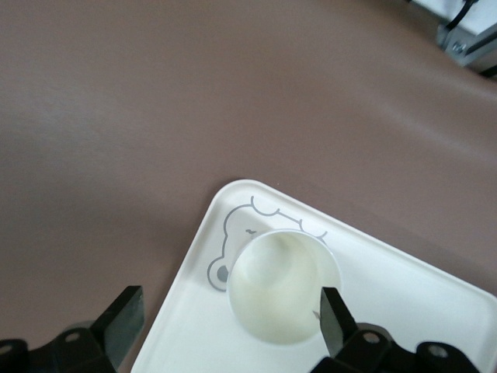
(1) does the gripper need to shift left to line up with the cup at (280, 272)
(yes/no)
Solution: No
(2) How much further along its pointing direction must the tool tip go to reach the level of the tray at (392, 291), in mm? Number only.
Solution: 114
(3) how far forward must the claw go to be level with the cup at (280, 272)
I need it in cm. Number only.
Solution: 10.6
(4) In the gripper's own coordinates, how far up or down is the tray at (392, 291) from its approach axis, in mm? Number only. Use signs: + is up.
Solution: -43
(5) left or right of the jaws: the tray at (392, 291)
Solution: right
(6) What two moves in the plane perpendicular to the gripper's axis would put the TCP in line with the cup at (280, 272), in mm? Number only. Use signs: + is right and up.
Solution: (37, -22)
